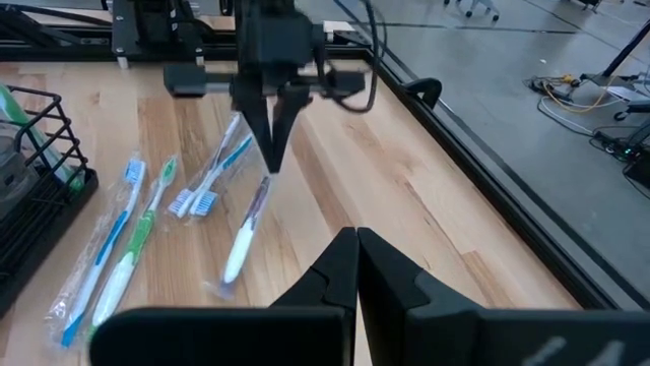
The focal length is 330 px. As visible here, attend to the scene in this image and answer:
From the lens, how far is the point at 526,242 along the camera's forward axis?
0.390 m

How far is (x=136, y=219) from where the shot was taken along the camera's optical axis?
1.024ft

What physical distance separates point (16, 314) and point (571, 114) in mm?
3378

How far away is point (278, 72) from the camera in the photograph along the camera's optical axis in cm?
29.5

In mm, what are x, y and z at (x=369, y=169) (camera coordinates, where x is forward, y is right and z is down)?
(430, 56, -20)

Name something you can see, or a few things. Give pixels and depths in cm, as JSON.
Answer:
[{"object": "wrapped toothbrush", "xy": [266, 190], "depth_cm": 37.1}]

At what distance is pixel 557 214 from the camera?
1.799 m

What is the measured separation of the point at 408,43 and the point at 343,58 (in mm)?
2790

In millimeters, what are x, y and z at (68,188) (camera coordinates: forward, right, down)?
(299, -235, 4)

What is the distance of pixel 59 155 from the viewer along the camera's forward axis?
283 mm

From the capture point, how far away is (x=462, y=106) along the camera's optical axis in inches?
96.18

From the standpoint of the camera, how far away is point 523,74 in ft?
10.081

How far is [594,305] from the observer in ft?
1.102

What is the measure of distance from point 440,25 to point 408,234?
12.688 feet

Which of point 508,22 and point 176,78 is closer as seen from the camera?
point 176,78

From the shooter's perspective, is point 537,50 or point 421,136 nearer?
point 421,136

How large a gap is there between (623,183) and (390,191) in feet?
8.277

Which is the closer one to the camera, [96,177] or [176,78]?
[176,78]
